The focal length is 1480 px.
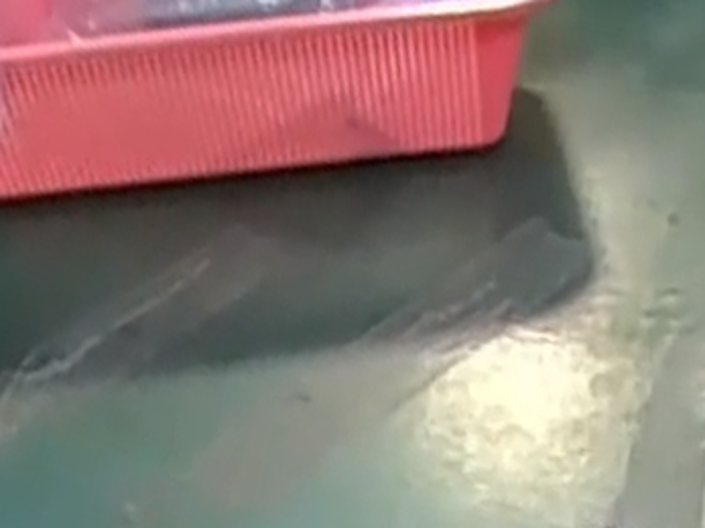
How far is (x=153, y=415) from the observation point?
1.682ft

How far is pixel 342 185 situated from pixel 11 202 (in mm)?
143

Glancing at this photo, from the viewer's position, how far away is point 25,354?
562 mm

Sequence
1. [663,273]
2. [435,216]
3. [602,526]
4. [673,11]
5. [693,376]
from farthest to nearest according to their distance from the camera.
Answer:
1. [673,11]
2. [435,216]
3. [663,273]
4. [693,376]
5. [602,526]

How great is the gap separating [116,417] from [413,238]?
0.163 metres

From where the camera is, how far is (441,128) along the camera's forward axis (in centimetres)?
64.7

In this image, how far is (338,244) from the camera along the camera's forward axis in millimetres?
617

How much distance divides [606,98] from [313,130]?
150 millimetres

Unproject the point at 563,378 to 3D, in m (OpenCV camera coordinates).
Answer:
(0.072, 0.039, 0.501)

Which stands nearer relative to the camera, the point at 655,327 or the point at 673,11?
the point at 655,327

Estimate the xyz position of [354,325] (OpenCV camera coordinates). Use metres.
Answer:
(0.001, 0.023, 0.557)

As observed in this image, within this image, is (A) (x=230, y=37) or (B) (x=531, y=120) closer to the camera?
(A) (x=230, y=37)

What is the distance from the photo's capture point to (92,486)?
47.8 centimetres

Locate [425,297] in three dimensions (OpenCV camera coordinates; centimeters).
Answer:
(2.8, 1.3, 57.0)

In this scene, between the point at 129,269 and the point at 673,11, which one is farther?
the point at 673,11

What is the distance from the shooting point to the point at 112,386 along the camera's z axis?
53.3 cm

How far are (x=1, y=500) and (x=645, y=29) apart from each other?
1.459 ft

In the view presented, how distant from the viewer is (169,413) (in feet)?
1.682

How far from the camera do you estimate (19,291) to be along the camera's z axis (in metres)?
0.593

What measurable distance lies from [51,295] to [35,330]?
2.5 centimetres

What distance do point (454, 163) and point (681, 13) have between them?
0.203 metres

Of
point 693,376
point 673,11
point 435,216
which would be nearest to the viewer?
point 693,376

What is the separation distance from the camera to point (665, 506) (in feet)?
1.421
